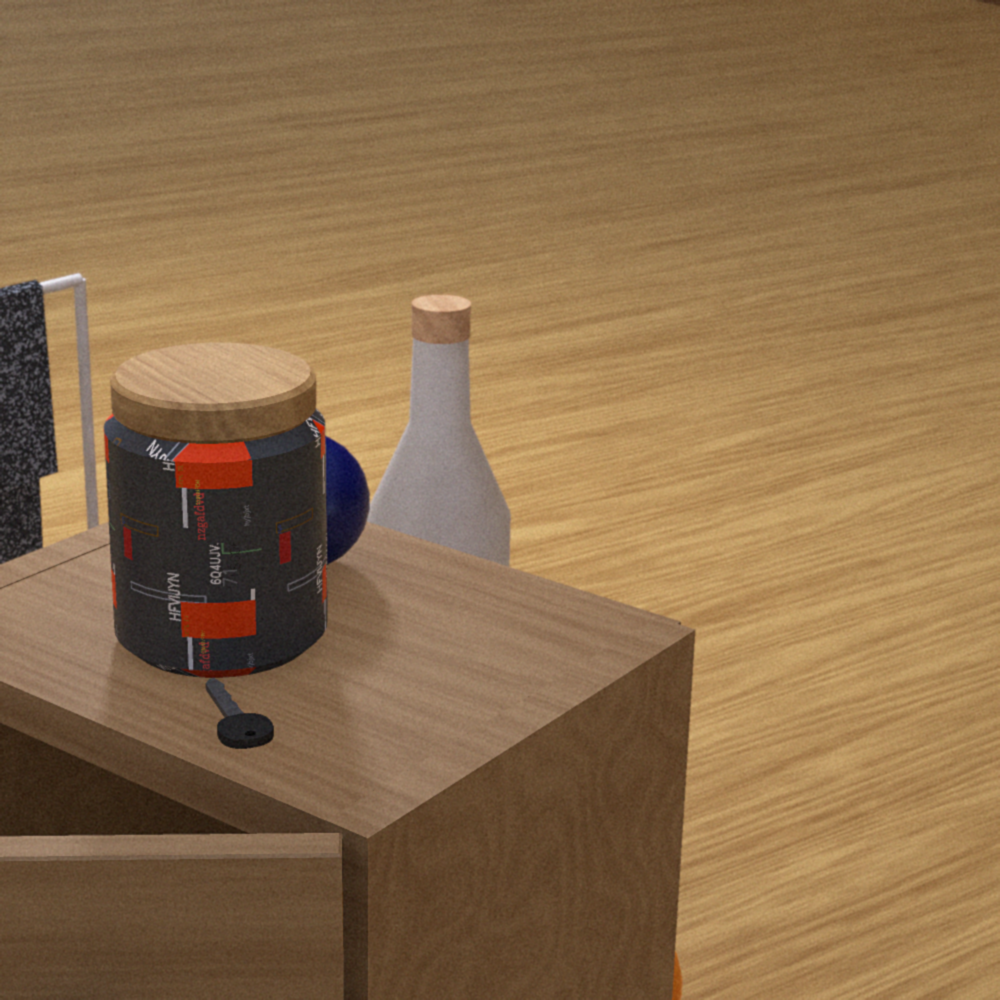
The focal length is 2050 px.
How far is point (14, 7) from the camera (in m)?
3.852
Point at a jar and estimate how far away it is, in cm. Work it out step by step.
Location: (216, 508)
Edges: (213, 343), (217, 677)
Span in the image = sqrt((217 - 213)^2 + (677 - 343)^2) = 334 px
Physical span: about 12.5 cm
Depth = focal length * physical span / span in the image = 2050 * 12.5 / 334 = 76.7 cm
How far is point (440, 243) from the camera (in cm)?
231.7
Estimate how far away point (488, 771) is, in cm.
69.7
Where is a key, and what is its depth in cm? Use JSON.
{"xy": [238, 722], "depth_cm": 71.0}
